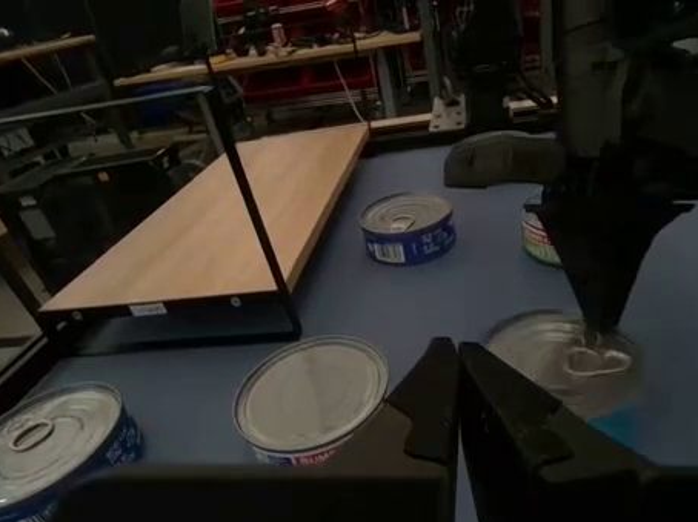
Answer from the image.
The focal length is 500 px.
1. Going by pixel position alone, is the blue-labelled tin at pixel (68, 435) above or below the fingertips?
below
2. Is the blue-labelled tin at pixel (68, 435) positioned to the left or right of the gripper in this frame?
left
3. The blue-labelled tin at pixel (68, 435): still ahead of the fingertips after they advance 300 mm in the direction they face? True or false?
false
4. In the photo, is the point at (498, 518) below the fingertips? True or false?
true
